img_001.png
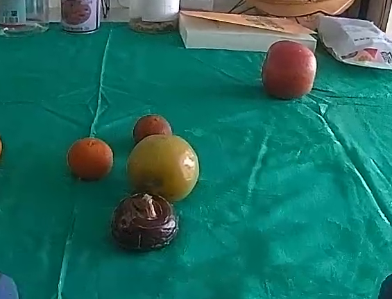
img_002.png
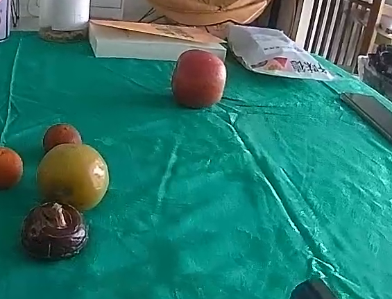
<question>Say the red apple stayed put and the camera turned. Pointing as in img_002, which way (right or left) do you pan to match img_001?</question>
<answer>left</answer>
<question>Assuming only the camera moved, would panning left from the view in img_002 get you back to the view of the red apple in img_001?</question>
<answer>yes</answer>
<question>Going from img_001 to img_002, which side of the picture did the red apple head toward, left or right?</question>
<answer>left</answer>
